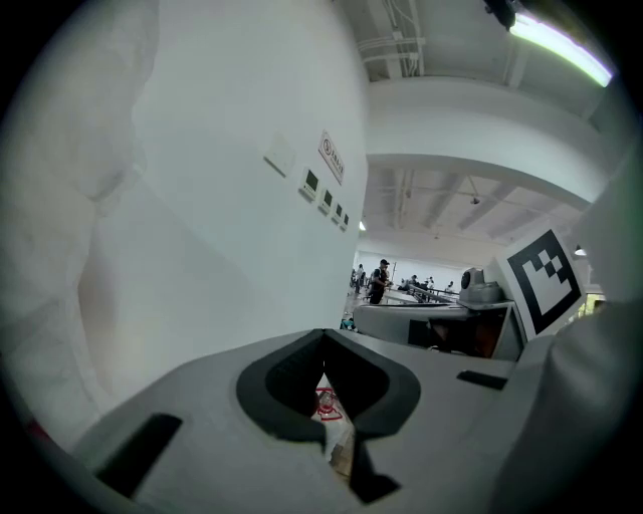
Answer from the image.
Estimate the distance between the camera and pixel (311, 230). I need it in m. Leave out the unit.
0.542

What's the range from the camera to pixel (364, 262)? I need it in m. Leave out the unit.
5.479

Camera-to-pixel (209, 146) range? I need it in m. Leave out the unit.
0.189

Compute the depth of pixel (458, 279) in camera coordinates. I need it in m. Leave out the unit.
4.418

Give me the range from the camera to pixel (223, 197). I need it in m. Leave out the unit.
0.240

